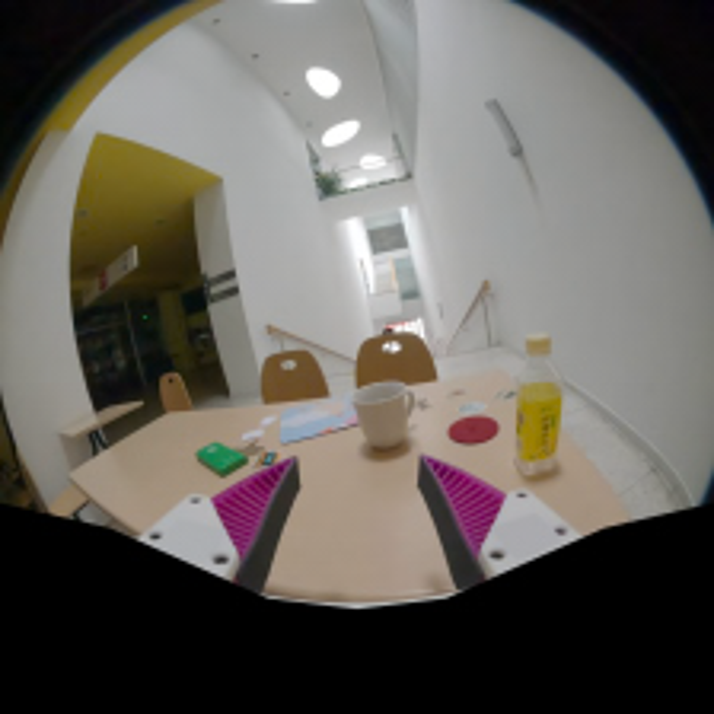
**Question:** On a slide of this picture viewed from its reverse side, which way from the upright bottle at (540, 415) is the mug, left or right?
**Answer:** Right

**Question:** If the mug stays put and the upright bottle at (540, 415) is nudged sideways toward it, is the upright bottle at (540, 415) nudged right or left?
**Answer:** Left

